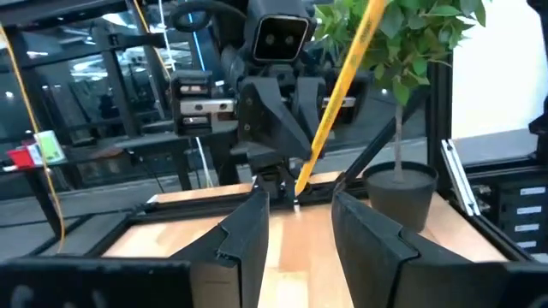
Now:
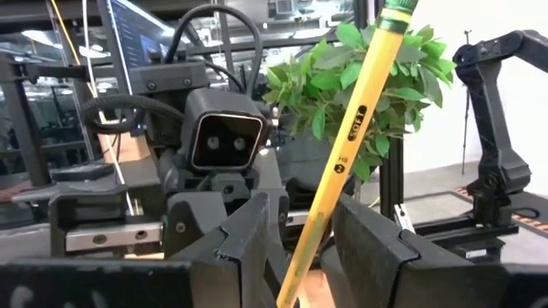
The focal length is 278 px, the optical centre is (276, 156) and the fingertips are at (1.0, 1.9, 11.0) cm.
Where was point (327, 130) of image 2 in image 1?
[369, 55]
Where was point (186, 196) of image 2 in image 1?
[252, 79]
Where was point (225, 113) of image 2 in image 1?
[280, 15]
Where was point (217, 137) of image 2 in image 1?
[272, 34]
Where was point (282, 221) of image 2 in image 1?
[319, 103]
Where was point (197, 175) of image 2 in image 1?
[257, 66]
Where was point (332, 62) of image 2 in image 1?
out of view
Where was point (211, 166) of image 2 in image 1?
[267, 58]
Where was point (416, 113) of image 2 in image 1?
[453, 29]
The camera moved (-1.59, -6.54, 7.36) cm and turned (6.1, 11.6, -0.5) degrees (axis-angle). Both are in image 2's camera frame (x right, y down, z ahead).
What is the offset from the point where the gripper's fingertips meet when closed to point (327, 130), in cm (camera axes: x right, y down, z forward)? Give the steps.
Match in image 1: (369, 55)
Lens distortion: small
Corrected for the turn = (369, 55) rotated by (-6.1, -11.6, 0.5) degrees = (308, 92)
Disparity in y = 92 - 130 = -38 px
Pixels from centre = 92 - 156 = -64 px
Depth = (focal length * move down - pixels from centre * move ahead) / disparity = (278 * (-6.54) - (-64) * 7.36) / (-38) = (-1818.12 - (-471.04)) / (-38) = -1347.08 / (-38) = 35.4 cm
Right of the camera = (x - centre x) * depth / focal length = (327 - 276) * 35.4 / 278 = 6.5 cm
Down from the camera = (y - centre y) * depth / focal length = (130 - 156) * 35.4 / 278 = -3.3 cm
Offset = (right, down, depth) - fingertips = (6.5, -3.3, 35.4) - (1.0, 1.9, 11.0) = (5.5, -5.2, 24.4) cm
Between the fingers? no
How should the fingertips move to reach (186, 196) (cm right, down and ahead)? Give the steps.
Match in image 1: (252, 79)
Lens distortion: small
Corrected for the turn = (252, 79) rotated by (-6.1, -11.6, 0.5) degrees = (195, 107)
Disparity in y = 107 - 196 = -89 px
Pixels from centre = 107 - 156 = -49 px
Depth = (focal length * move down - pixels from centre * move ahead) / disparity = (278 * (-6.54) - (-49) * 7.36) / (-89) = (-1818.12 - (-360.64)) / (-89) = -1457.48 / (-89) = 16.4 cm
Right of the camera = (x - centre x) * depth / focal length = (186 - 276) * 16.4 / 278 = -5.3 cm
Down from the camera = (y - centre y) * depth / focal length = (196 - 156) * 16.4 / 278 = 2.4 cm
Offset = (right, down, depth) - fingertips = (-5.3, 2.4, 16.4) - (1.0, 1.9, 11.0) = (-6.3, 0.5, 5.4) cm
Between the fingers? no
